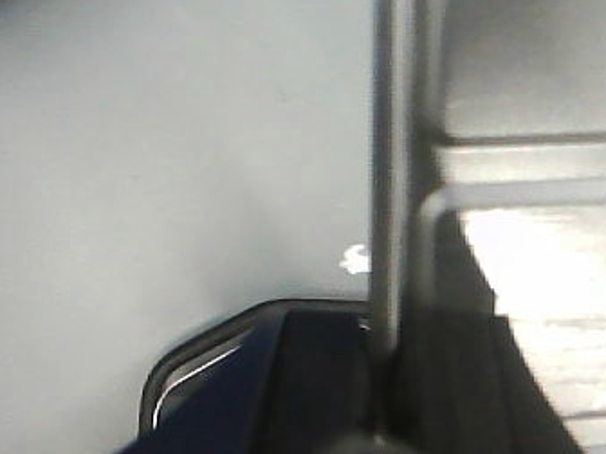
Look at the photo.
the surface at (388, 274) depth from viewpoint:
11.7 cm.
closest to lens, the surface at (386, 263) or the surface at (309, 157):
The surface at (386, 263).
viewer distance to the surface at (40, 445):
107.1 cm.
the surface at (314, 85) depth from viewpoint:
100.2 cm.
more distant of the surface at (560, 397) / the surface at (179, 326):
The surface at (179, 326).
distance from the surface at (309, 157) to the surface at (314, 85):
8.2 cm.
